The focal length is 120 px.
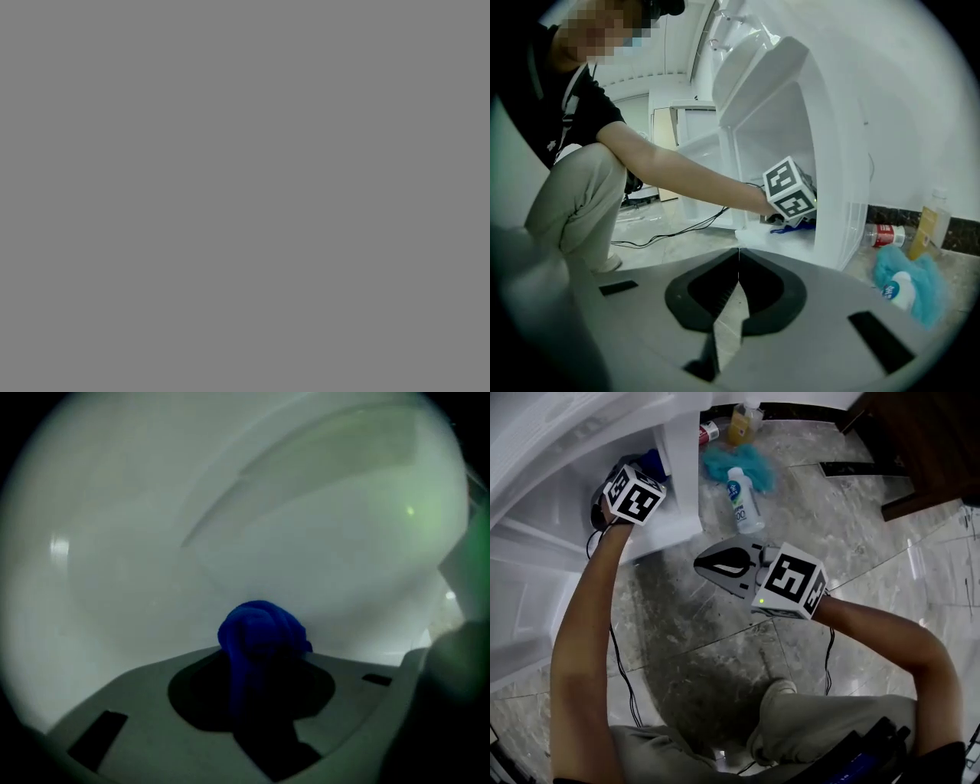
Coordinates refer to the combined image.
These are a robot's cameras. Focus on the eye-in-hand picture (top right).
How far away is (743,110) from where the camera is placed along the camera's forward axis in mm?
247

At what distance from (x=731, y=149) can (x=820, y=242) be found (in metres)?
0.320

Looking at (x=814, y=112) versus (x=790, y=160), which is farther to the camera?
(x=790, y=160)

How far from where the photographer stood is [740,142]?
0.334 meters

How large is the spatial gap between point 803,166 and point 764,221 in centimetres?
20.4

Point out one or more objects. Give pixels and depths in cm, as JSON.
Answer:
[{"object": "cabinet", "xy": [834, 153], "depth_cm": 10.4}]

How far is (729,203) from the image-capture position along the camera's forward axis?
0.751ft

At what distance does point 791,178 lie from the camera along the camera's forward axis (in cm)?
16.9

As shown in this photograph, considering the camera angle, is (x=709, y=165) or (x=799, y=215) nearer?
(x=799, y=215)

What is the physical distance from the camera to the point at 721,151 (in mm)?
351

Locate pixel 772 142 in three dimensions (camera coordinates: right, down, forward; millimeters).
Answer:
(119, -169, 350)

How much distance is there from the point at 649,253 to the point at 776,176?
523 millimetres

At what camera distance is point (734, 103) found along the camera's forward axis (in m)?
0.222

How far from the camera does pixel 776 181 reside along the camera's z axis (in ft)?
0.631

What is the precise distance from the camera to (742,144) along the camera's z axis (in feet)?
1.106

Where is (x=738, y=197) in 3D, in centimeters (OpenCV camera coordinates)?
(0.5, 0.7, 22.5)

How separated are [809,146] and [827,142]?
214 mm

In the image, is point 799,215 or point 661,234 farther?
point 661,234
